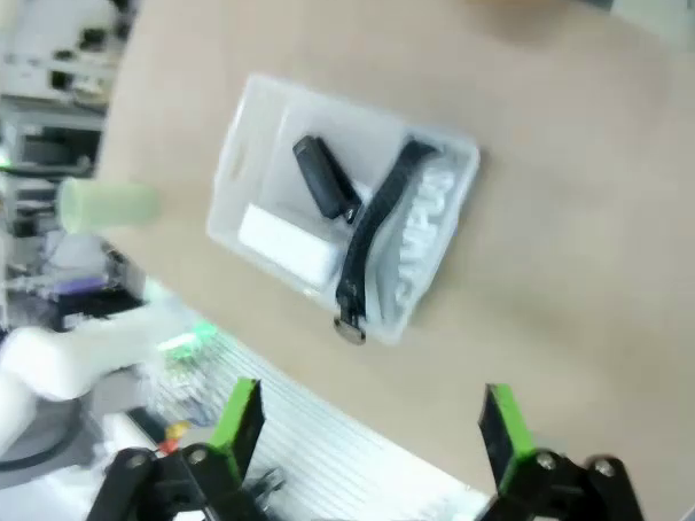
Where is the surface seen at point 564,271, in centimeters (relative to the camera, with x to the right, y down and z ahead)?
(22.4, 1.1, 38.9)

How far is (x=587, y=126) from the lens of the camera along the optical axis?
0.361 meters

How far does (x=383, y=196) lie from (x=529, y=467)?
30.5 cm

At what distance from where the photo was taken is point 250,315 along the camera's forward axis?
0.601 m

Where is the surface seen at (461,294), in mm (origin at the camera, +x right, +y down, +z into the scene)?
(126, 37, 446)

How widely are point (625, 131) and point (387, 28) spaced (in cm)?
29.9

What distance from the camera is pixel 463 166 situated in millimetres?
397

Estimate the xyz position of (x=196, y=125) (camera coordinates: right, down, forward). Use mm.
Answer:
(-241, -215, 611)

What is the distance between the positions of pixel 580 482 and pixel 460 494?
0.650 meters

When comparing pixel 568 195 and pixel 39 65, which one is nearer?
pixel 568 195

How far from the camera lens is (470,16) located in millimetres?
402

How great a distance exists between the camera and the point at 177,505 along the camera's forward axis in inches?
3.48

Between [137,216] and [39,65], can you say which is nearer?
[137,216]

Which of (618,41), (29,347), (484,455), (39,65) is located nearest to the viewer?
(618,41)

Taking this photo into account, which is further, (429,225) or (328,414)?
(328,414)

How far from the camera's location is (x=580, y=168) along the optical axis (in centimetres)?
37.0

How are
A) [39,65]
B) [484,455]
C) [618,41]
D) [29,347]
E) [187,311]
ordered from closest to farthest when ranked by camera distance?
1. [618,41]
2. [484,455]
3. [29,347]
4. [187,311]
5. [39,65]

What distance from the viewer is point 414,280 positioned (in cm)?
41.5

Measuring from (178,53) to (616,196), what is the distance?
2.268 feet

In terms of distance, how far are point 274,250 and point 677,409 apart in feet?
1.636

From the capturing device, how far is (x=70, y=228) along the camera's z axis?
0.587 metres

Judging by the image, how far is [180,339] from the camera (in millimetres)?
830

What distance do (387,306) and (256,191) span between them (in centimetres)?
26.0
